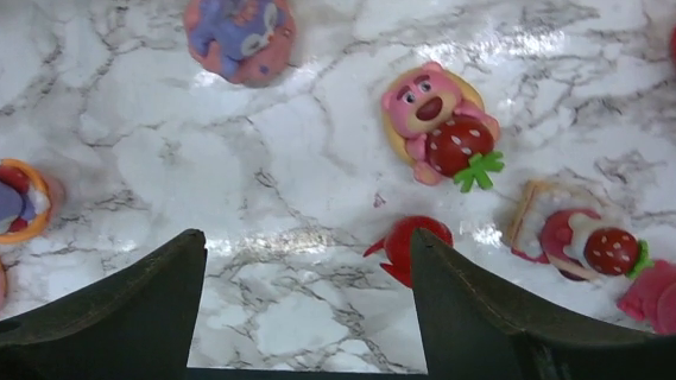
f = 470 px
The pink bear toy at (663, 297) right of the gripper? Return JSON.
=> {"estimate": true}
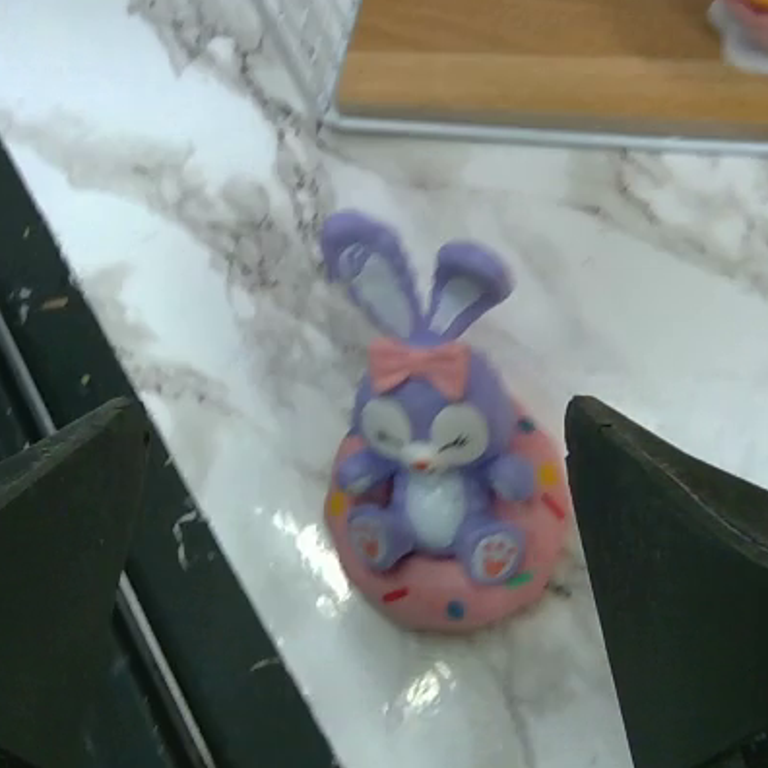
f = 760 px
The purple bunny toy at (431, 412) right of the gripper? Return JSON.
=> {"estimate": true}
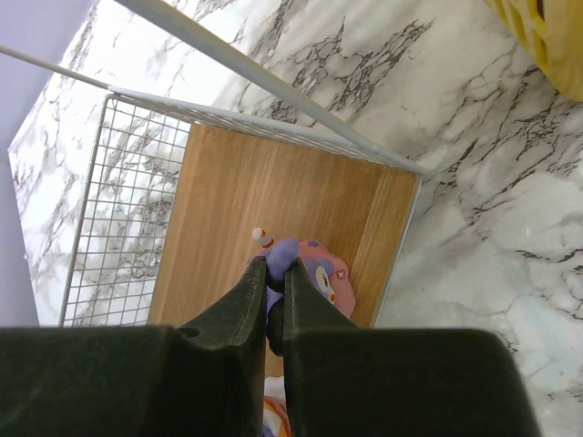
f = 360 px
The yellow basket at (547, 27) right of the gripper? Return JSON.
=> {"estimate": true}
